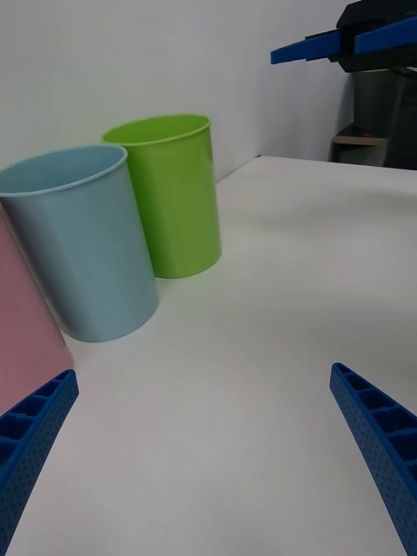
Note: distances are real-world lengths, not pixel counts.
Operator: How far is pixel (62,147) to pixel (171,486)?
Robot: 18.6 inches
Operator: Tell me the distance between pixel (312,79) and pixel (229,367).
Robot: 43.7 inches
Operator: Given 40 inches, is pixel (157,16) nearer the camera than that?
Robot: yes
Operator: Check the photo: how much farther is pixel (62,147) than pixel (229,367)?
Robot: 4.6 inches
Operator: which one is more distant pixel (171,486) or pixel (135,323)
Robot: pixel (135,323)
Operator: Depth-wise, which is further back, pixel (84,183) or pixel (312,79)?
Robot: pixel (312,79)
